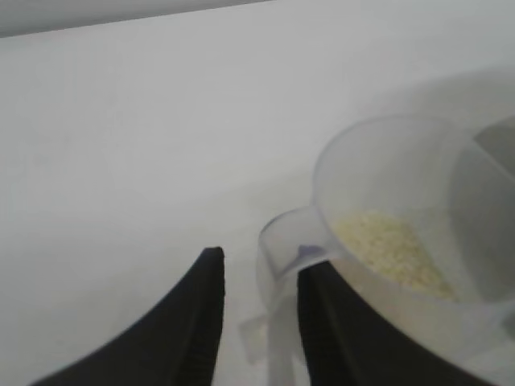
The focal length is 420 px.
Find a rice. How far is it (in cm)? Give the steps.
Location: (390, 250)
Edges: (349, 217), (451, 293)
Apparent size = √((451 - 349)² + (293 - 217)²) = 127 px
Physical size ≈ 5.7 cm
Distance from the camera = focal length × physical size / apparent size = 420 × 5.7 / 127 = 18.9 cm
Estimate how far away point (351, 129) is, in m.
0.26
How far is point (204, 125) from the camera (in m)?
0.26
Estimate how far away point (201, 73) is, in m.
0.30
